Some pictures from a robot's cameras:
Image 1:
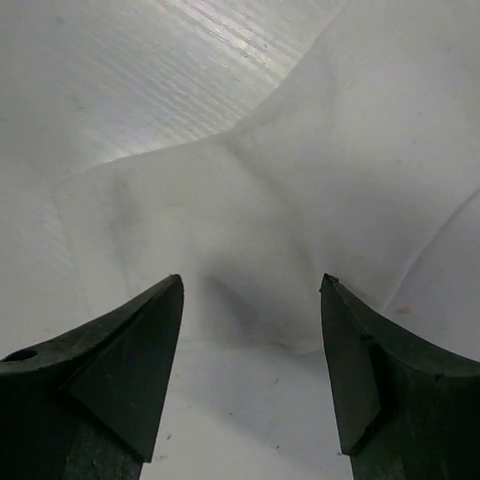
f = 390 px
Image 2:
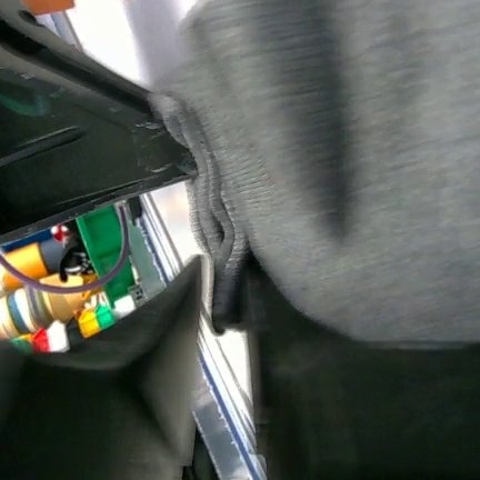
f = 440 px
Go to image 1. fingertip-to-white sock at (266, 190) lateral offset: right by 6mm
